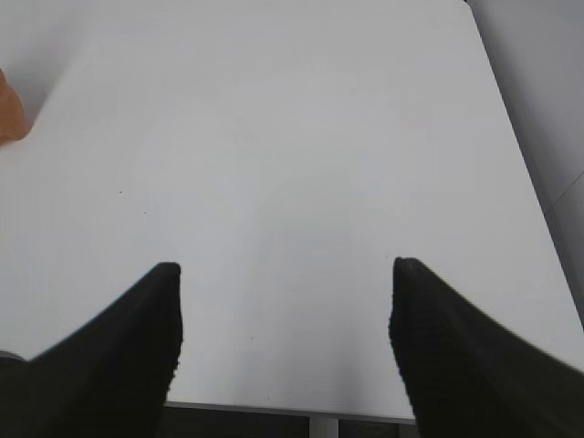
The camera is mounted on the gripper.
which is nearer, the spot at pixel (521, 347) or the spot at pixel (328, 322) spot at pixel (521, 347)
which is nearer, the spot at pixel (336, 85) or the spot at pixel (223, 280) spot at pixel (223, 280)
which is nearer, the spot at pixel (269, 36) or the spot at pixel (563, 293) spot at pixel (563, 293)
Tell me the distance from the viewpoint to the spot at pixel (448, 305). In cm, please. Round it. Digits only. 9
